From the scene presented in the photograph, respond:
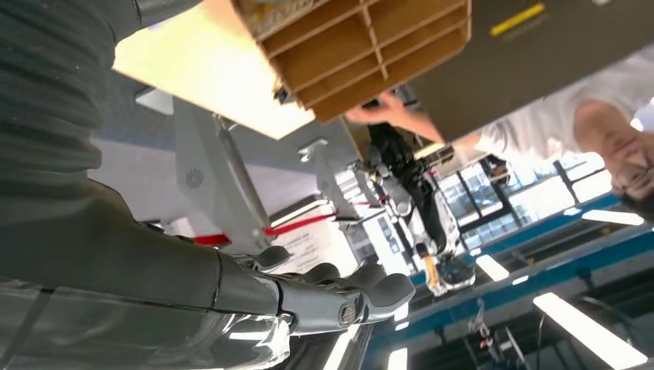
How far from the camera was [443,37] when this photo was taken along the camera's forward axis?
39.0 cm

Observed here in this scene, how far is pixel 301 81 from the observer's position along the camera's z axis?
0.367m

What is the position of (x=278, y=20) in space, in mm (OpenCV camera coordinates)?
(-39, -130, 270)

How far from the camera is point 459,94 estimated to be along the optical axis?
18.43 inches

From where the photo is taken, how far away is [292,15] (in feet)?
0.871

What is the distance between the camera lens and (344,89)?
0.408 meters

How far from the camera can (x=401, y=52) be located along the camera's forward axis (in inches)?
14.70

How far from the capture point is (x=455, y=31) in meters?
0.387

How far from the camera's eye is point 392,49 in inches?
14.80

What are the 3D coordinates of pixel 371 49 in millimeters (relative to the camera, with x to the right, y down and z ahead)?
(46, -142, 358)

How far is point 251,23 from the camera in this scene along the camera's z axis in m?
0.277
